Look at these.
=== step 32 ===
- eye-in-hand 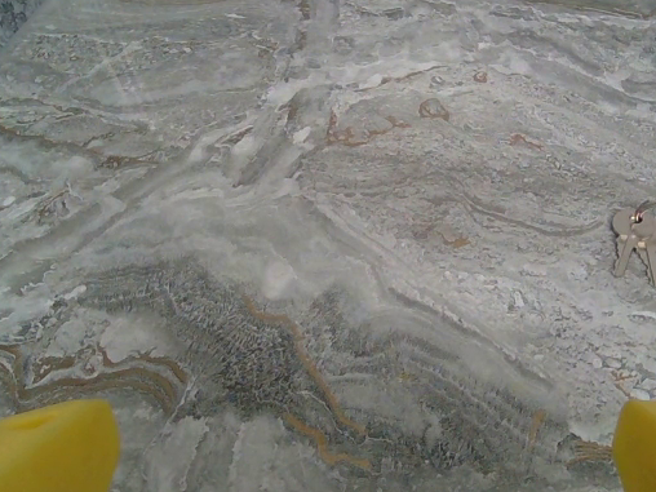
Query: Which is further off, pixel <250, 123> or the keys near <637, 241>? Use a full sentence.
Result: Between pixel <250, 123> and the keys near <637, 241>, the one lying at greater depth is pixel <250, 123>.
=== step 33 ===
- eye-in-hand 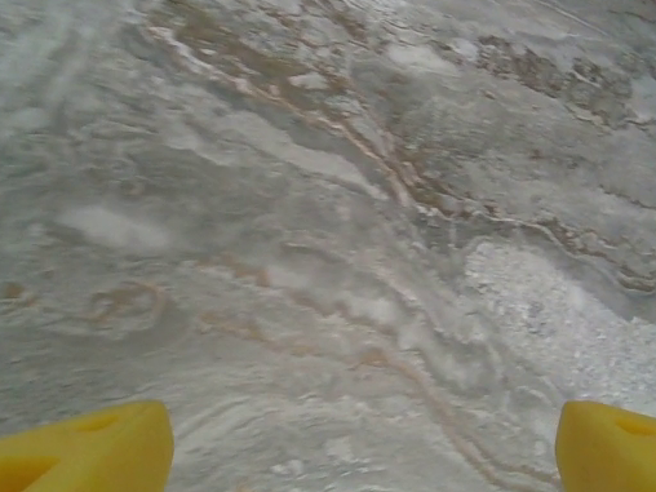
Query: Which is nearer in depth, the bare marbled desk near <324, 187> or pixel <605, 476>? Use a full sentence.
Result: For the bare marbled desk near <324, 187> versus pixel <605, 476>, closer to the camera is pixel <605, 476>.
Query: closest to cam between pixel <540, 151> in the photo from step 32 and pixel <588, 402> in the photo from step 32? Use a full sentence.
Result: Checking pixel <540, 151> in the photo from step 32 against pixel <588, 402> in the photo from step 32, the one with less depth is pixel <588, 402> in the photo from step 32.
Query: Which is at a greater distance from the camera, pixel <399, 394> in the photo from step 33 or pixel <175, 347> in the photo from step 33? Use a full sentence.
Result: Seen from the camera, of pixel <399, 394> in the photo from step 33 and pixel <175, 347> in the photo from step 33 the further one is pixel <399, 394> in the photo from step 33.
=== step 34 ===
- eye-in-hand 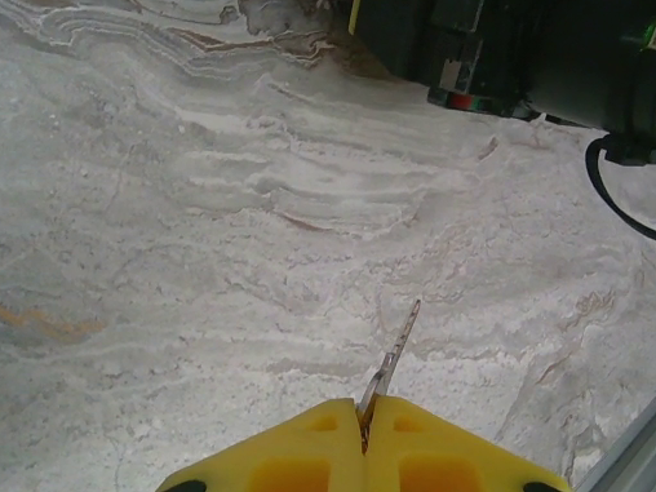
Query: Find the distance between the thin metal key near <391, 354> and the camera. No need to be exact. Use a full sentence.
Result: From the lens, the thin metal key near <391, 354> is about 213 mm away.
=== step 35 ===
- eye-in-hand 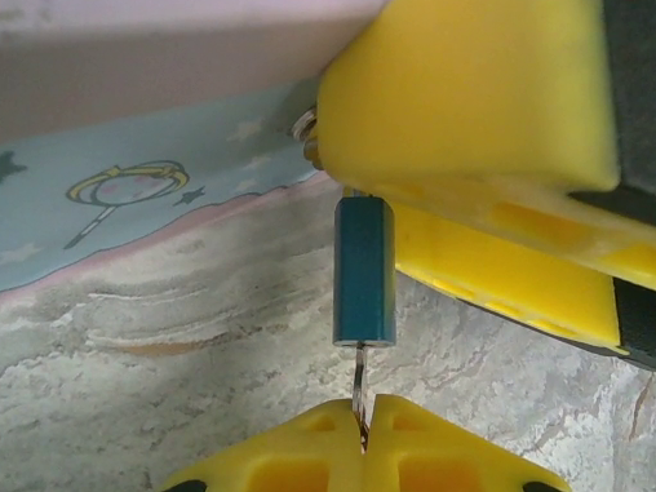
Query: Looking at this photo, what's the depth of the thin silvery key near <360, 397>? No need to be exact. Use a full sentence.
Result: The thin silvery key near <360, 397> is at a depth of 91 mm.
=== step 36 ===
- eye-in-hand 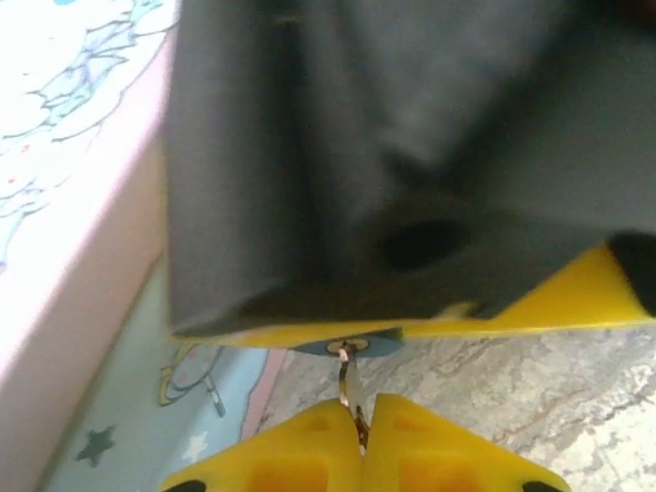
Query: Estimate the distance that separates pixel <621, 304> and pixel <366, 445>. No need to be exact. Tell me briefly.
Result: distance from pixel <621, 304> to pixel <366, 445> is roughly 41 mm
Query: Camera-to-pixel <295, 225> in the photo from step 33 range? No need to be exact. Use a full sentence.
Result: Pixel <295, 225> in the photo from step 33 has a depth from the camera of 193 mm.
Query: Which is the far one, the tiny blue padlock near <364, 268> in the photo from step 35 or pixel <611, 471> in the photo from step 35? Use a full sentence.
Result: Ranking the tiny blue padlock near <364, 268> in the photo from step 35 and pixel <611, 471> in the photo from step 35 by depth, the farther comes out as pixel <611, 471> in the photo from step 35.
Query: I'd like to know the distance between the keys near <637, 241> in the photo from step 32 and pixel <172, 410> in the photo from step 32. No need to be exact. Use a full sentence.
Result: The direct distance between the keys near <637, 241> in the photo from step 32 and pixel <172, 410> in the photo from step 32 works out to 168 mm.
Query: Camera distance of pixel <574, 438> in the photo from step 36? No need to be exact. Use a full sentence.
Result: The depth of pixel <574, 438> in the photo from step 36 is 108 mm.
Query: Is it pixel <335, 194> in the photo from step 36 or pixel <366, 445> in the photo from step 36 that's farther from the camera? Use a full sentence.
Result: Between pixel <335, 194> in the photo from step 36 and pixel <366, 445> in the photo from step 36, the greater distance from the camera belongs to pixel <366, 445> in the photo from step 36.
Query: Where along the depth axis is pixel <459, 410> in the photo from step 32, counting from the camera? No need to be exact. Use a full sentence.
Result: The depth of pixel <459, 410> in the photo from step 32 is 148 mm.
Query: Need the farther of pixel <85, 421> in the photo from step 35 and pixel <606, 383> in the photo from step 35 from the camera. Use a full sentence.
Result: Comparing pixel <85, 421> in the photo from step 35 with pixel <606, 383> in the photo from step 35, the object at greater depth is pixel <606, 383> in the photo from step 35.
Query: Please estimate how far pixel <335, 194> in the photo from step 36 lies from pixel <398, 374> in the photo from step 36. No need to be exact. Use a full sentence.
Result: Going straight from pixel <335, 194> in the photo from step 36 to pixel <398, 374> in the photo from step 36 covers 96 mm.
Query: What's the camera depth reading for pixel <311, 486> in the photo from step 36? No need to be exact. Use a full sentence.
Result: The distance from the camera to pixel <311, 486> in the photo from step 36 is 74 mm.
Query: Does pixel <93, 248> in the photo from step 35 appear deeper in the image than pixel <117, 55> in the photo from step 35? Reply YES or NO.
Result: YES
